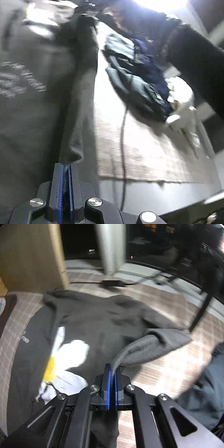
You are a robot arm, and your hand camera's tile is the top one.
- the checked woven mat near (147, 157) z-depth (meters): 0.353
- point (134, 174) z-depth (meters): 0.285
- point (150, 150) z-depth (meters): 0.379
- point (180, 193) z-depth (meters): 0.415
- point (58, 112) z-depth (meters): 0.215
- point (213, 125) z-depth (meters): 1.619
